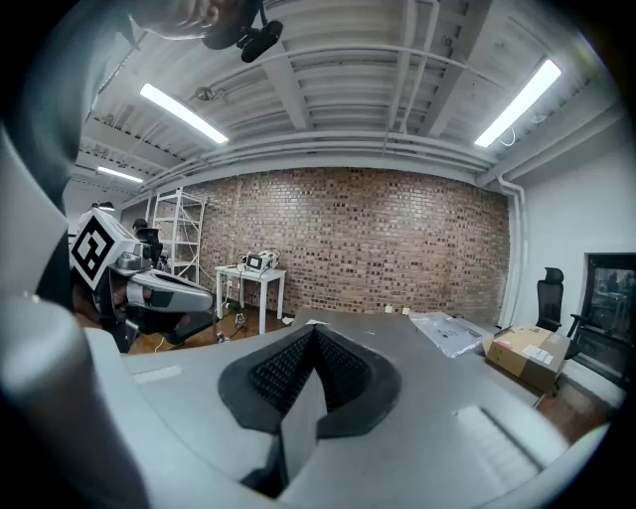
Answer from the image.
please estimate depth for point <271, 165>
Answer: 2.29 m
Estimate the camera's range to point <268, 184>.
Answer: 2.32 m
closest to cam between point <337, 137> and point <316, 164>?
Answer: point <337, 137>
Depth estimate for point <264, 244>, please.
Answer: 2.31 m
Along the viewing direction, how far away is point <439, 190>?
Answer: 1.79 m
